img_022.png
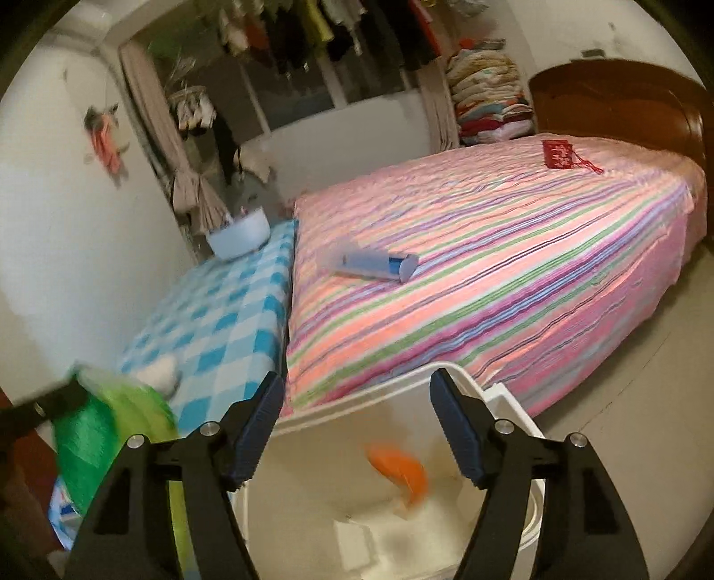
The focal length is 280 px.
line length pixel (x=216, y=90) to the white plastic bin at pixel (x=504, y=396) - 3053 millimetres
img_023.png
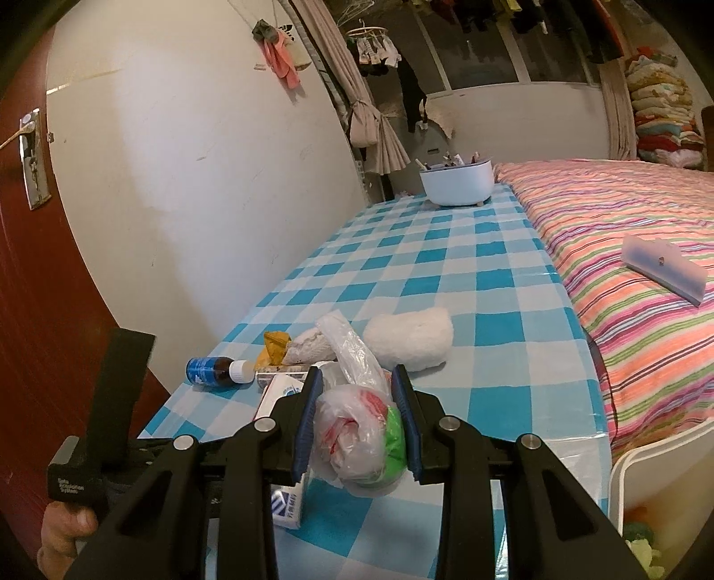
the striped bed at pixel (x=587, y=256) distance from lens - 312 millimetres
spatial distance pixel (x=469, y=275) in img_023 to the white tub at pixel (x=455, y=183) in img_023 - 378 millimetres
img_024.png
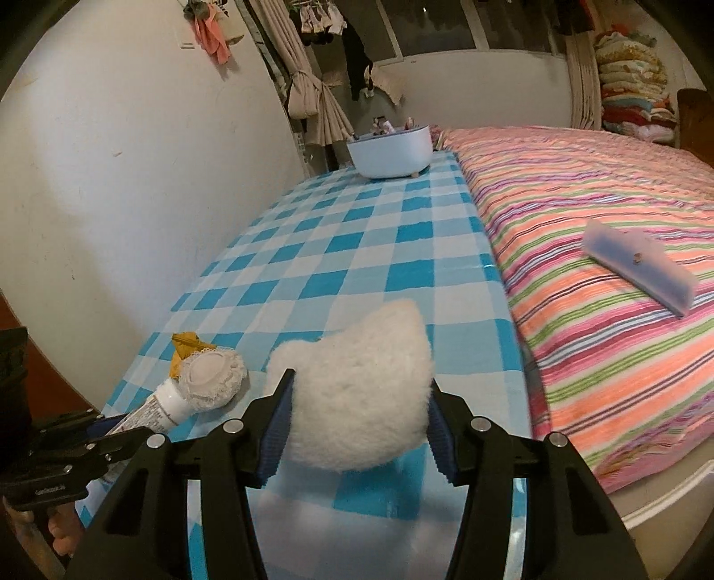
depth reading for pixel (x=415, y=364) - 104 millimetres
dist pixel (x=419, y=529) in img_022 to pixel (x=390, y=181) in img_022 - 1066 millimetres
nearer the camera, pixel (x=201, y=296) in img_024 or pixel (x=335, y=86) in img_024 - Pixel (x=201, y=296) in img_024
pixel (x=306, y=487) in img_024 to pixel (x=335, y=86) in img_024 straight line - 1995 millimetres
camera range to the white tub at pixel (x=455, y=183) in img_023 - 629 millimetres
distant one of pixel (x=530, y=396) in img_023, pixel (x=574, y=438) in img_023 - Pixel (x=530, y=396) in img_023
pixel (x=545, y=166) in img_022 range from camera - 652 millimetres
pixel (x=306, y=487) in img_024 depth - 156 millimetres
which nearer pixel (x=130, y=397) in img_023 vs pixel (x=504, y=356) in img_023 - Pixel (x=130, y=397) in img_023
